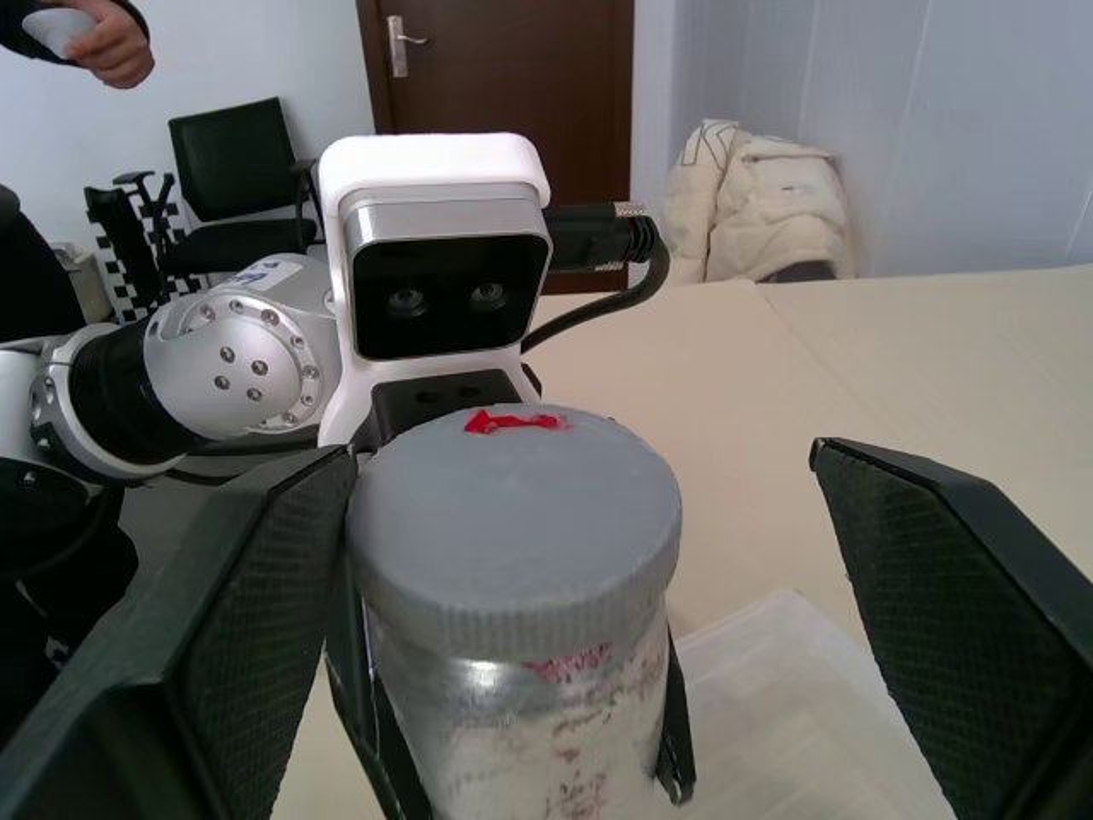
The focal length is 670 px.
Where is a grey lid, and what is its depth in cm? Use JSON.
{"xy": [509, 545], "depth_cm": 8.4}
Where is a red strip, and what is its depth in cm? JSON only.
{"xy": [484, 426], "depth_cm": 11.4}
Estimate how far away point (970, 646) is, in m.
0.068
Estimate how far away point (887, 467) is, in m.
0.083
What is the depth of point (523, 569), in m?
0.081
